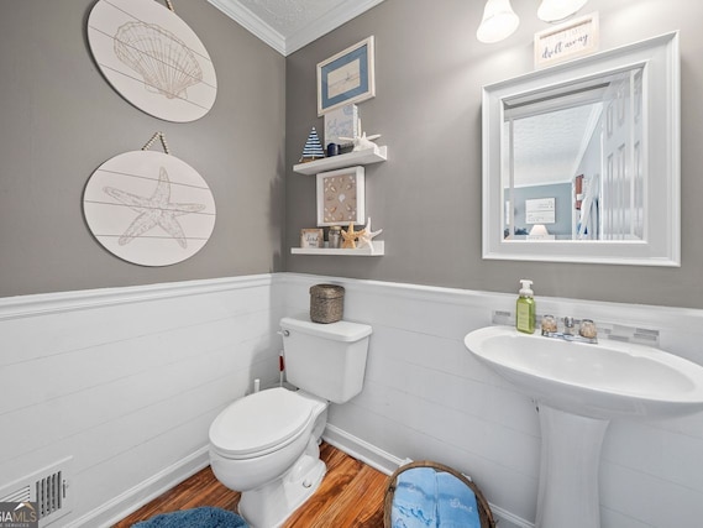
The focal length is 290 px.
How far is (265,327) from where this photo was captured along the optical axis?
1870 mm

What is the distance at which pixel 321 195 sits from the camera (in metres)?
1.72

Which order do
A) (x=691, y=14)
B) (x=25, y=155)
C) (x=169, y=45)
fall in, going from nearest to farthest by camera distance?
(x=691, y=14) → (x=25, y=155) → (x=169, y=45)

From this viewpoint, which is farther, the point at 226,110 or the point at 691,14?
the point at 226,110

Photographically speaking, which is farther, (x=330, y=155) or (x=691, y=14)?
(x=330, y=155)

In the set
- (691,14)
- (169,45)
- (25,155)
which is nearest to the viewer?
(691,14)

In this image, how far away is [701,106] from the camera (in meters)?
0.87

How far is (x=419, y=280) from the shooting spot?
1.42 metres

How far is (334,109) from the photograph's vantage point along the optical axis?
1700 mm

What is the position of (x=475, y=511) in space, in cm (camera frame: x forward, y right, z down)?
(114, 50, 99)

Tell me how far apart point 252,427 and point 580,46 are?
1932 mm

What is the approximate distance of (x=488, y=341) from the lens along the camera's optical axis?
1.04 metres

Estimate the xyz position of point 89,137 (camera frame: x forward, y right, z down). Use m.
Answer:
(1.20, -1.08, -0.52)

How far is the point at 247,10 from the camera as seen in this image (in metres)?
1.68

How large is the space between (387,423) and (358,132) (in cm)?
159

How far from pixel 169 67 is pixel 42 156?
70 cm

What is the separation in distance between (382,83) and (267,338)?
5.41 ft

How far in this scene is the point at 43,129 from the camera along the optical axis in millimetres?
1101

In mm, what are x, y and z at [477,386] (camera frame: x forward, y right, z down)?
(1259, 558, 539)

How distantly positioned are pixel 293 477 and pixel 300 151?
185 centimetres

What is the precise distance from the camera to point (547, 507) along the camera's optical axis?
979 mm

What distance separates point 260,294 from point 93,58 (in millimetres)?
1313

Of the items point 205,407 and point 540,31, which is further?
point 205,407
